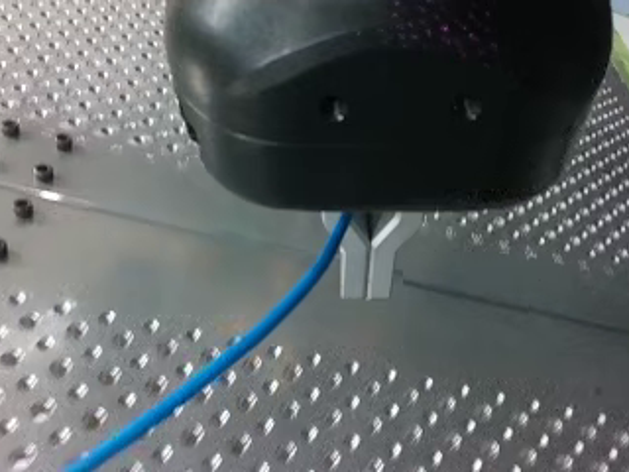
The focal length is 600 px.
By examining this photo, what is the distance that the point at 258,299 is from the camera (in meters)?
0.310

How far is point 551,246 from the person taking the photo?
419 millimetres

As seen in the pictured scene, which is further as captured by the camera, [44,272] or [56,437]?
[44,272]

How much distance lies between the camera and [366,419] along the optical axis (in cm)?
27.6

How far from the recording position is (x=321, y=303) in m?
0.321

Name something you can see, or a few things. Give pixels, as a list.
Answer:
- blue cable [225, 358]

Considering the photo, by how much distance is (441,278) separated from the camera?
36.3 cm

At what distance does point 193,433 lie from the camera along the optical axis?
24.8 centimetres

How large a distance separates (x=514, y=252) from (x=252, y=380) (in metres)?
0.215

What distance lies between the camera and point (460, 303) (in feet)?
1.153

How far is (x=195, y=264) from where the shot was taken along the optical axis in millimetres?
317

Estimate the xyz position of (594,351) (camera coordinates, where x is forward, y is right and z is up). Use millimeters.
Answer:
(354, 167, -69)

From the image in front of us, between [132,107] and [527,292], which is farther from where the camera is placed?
[132,107]

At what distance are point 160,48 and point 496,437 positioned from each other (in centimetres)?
36.5

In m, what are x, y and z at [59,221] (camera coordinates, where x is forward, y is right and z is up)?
(0.313, -0.132, 0.008)

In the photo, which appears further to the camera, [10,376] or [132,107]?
[132,107]

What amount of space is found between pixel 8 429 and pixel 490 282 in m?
0.273

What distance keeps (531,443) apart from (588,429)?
0.129ft
